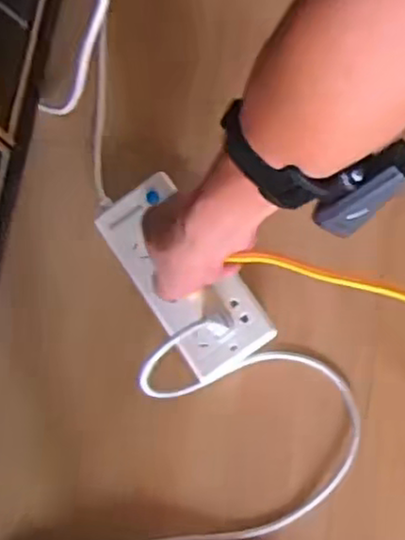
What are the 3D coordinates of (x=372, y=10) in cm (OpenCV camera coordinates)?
(7.0, -10.6, 28.1)

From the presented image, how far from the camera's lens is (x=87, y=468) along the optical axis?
0.67m

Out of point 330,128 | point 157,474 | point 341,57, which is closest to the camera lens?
point 341,57

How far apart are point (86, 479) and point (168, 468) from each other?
81 millimetres

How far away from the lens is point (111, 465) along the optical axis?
2.213 feet

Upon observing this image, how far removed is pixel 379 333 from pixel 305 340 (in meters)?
0.07

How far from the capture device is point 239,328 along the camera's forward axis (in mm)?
592

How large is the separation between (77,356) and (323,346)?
25.8cm

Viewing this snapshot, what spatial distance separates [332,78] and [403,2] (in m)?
0.05

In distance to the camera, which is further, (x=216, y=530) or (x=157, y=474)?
(x=157, y=474)

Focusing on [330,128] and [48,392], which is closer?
[330,128]

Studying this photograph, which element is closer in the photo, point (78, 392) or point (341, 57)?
point (341, 57)

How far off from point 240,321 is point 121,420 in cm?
18.8

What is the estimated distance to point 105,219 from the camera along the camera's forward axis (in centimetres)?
63.7

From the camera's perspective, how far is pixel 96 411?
696mm

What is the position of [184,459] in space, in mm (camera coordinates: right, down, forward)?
(-18, 187, 665)

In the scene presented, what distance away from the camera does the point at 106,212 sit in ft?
2.10

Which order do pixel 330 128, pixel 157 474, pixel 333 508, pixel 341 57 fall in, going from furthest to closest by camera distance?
pixel 157 474
pixel 333 508
pixel 330 128
pixel 341 57

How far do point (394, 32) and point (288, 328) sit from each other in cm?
36.6

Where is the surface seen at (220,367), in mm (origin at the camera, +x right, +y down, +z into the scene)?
(16, 85, 591)

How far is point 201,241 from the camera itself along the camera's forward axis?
0.47 meters

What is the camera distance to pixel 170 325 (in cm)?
59.8

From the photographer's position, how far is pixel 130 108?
26.14 inches
